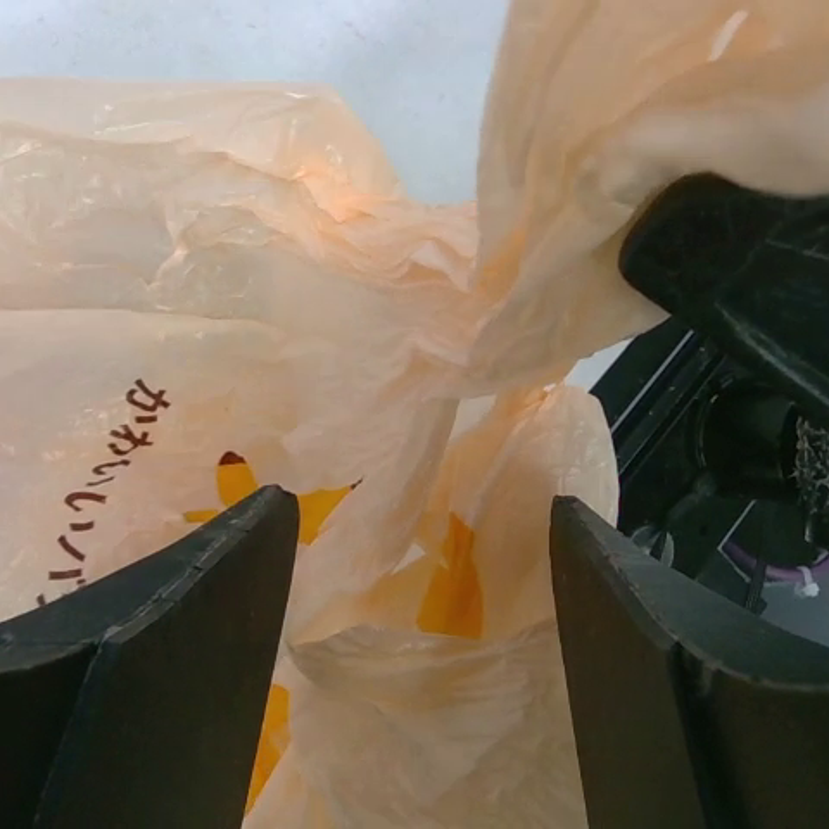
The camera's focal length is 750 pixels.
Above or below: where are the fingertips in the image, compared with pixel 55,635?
The fingertips appear above pixel 55,635 in the image.

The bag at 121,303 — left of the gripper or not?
yes

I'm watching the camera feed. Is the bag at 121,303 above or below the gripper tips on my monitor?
In the image, the bag at 121,303 is above the gripper tips.

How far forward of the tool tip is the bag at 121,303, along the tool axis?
Estimated 2.6 in.

